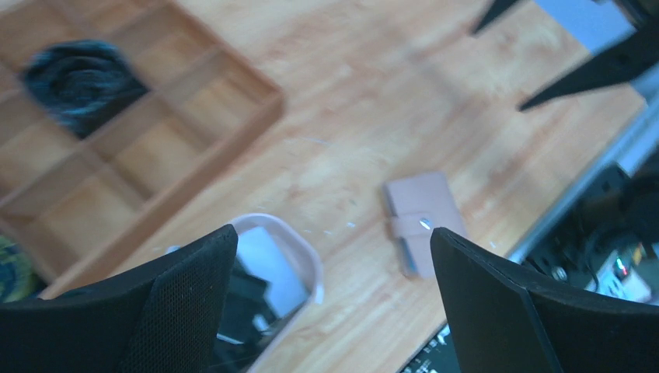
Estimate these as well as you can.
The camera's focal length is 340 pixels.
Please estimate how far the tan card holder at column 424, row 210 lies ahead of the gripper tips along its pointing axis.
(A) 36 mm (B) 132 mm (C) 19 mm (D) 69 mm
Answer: (B) 132 mm
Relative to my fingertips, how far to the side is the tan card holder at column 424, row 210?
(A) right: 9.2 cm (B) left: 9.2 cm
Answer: (A) right: 9.2 cm
